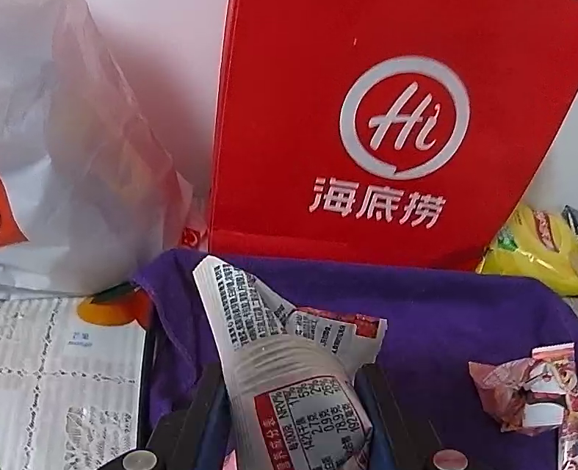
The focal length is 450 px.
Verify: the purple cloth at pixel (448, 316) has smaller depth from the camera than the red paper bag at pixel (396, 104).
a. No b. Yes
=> a
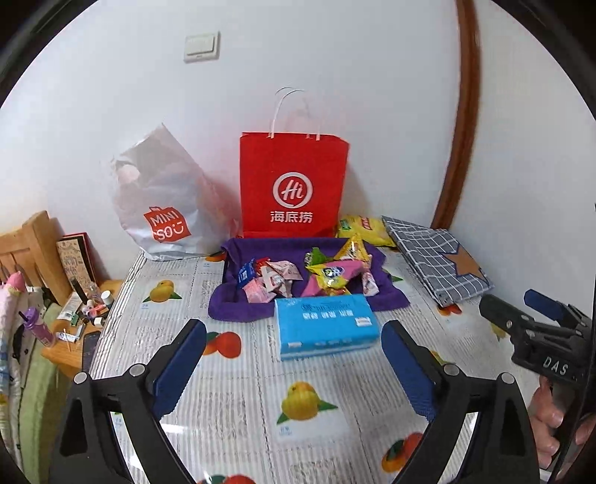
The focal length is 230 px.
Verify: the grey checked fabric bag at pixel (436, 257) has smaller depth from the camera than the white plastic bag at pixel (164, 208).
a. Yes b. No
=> b
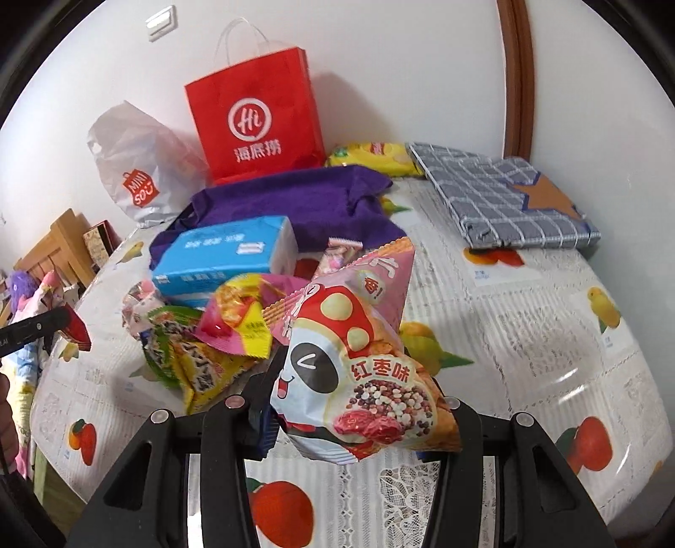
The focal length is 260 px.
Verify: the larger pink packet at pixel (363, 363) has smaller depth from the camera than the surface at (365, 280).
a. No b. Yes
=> b
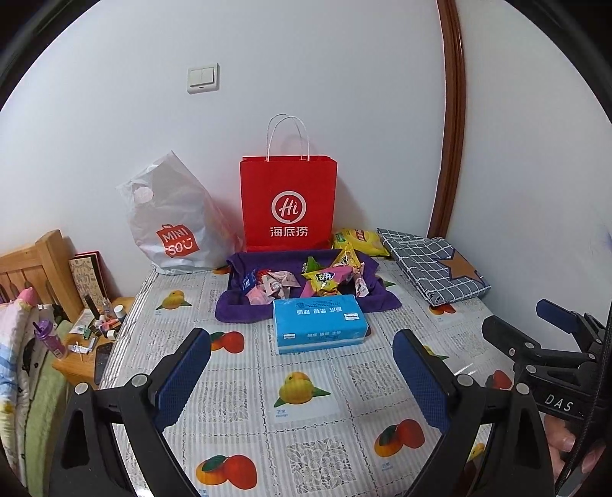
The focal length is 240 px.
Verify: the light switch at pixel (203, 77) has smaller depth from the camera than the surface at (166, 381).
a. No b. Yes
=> a
